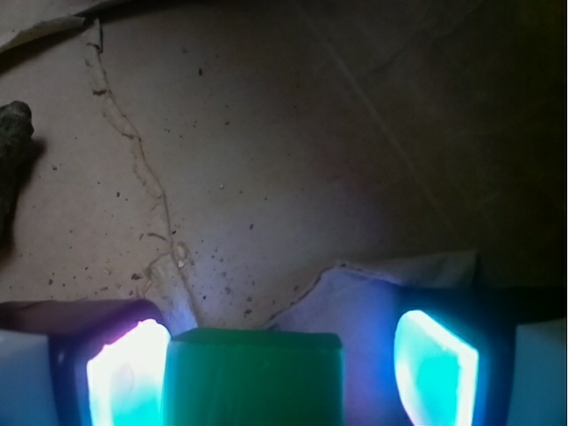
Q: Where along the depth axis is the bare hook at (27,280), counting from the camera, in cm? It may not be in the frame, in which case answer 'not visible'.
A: not visible
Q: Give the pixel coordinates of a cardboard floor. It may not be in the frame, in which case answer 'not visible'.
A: (266,160)
